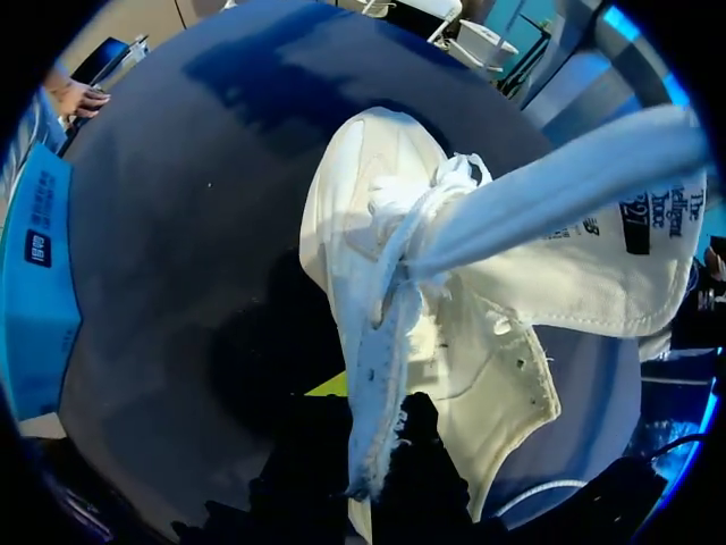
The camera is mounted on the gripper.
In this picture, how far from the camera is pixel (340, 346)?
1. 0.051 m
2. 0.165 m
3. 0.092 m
2. 0.165 m
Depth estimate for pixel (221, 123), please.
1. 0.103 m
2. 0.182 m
2. 0.182 m
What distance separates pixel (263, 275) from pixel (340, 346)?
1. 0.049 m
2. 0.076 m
2. 0.076 m
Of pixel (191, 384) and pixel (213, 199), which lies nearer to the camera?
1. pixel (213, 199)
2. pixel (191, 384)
2. pixel (191, 384)
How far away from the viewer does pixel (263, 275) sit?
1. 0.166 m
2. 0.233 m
1. 0.166 m
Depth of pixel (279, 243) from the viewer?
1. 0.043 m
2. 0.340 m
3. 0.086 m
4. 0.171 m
4. 0.171 m
